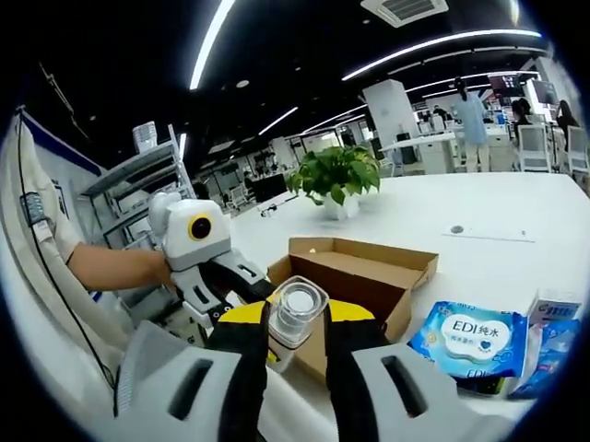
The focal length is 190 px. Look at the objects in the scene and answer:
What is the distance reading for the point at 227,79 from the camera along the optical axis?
8.078 ft

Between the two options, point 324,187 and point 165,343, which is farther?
point 324,187

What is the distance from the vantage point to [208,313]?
13.9cm

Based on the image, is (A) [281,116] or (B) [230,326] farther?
(A) [281,116]

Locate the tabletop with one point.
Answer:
[479,215]

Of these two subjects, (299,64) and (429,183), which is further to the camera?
(299,64)

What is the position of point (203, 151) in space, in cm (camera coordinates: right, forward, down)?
(-294.6, 543.4, -210.3)

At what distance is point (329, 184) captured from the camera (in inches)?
26.75

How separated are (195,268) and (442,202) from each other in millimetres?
739

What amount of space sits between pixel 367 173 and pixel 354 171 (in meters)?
0.048

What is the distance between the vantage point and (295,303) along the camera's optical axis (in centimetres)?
10.1

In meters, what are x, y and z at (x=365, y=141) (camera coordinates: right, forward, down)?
(2.106, 5.318, -2.314)

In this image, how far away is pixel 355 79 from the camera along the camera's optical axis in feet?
13.110

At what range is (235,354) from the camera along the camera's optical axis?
0.057 meters

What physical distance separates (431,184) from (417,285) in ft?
2.378

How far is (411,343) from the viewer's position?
0.551 ft

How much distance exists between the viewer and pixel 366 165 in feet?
2.283

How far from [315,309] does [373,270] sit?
0.285 m
